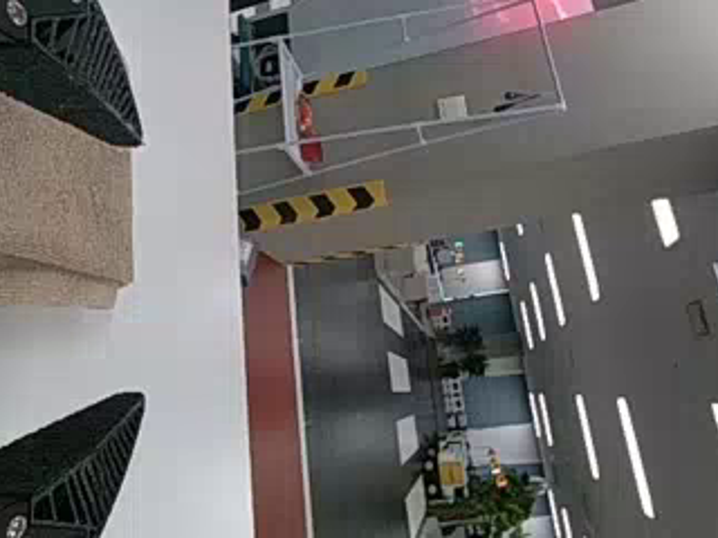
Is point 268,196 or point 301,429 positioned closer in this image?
point 268,196

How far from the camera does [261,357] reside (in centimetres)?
287.4

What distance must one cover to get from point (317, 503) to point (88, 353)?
11.406ft

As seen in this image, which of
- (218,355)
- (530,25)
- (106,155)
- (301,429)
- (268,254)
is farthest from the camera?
(301,429)

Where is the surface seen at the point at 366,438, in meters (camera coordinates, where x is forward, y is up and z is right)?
(4.949, -1.717, 0.071)

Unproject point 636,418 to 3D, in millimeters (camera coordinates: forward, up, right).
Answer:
(5237, -1571, 2909)

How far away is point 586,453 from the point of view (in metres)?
7.555

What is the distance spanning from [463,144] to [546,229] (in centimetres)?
618.2

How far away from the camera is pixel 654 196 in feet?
8.539

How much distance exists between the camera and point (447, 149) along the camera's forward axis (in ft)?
7.273

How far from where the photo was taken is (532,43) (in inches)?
87.56

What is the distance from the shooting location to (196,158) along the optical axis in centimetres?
50.9

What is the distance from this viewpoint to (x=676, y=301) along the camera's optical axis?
391.3 centimetres

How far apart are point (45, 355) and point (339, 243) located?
8.300 feet

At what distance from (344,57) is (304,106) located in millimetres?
613

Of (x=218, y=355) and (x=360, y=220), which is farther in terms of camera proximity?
(x=360, y=220)

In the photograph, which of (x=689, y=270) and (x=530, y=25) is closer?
(x=530, y=25)

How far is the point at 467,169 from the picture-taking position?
217.7cm

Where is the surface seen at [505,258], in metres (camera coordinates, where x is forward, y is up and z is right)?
(11.601, 0.240, 3.428)

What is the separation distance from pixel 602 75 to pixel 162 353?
2283mm

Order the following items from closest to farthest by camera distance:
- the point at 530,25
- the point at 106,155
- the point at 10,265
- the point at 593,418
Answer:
the point at 10,265 < the point at 106,155 < the point at 530,25 < the point at 593,418

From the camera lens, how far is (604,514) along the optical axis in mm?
7052

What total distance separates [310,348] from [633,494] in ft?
14.639
